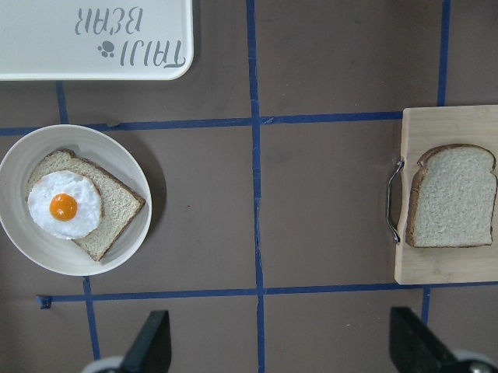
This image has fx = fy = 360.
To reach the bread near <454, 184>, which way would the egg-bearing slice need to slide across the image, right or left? Right.
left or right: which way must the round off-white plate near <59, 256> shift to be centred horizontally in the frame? Right.
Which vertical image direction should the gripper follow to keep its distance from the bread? Down.
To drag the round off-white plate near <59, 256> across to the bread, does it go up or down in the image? Up.
